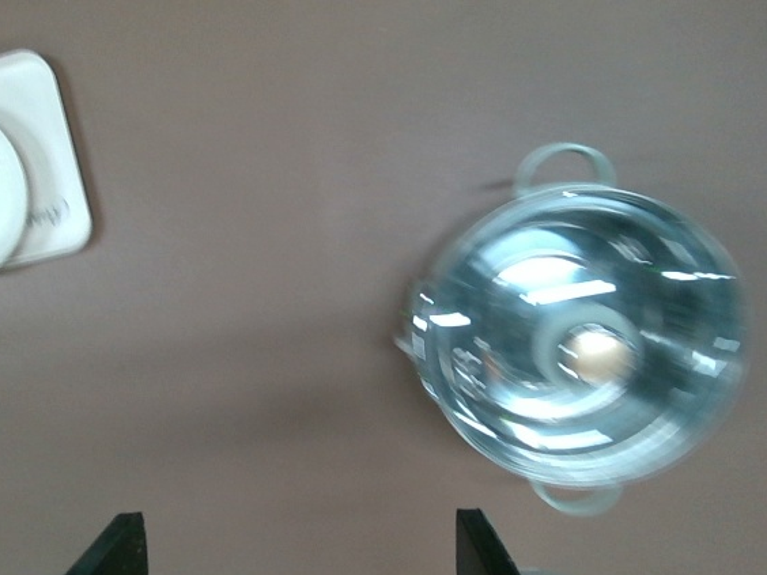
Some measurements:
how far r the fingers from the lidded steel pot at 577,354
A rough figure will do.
0.28 meters.
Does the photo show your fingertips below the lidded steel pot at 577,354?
Yes.
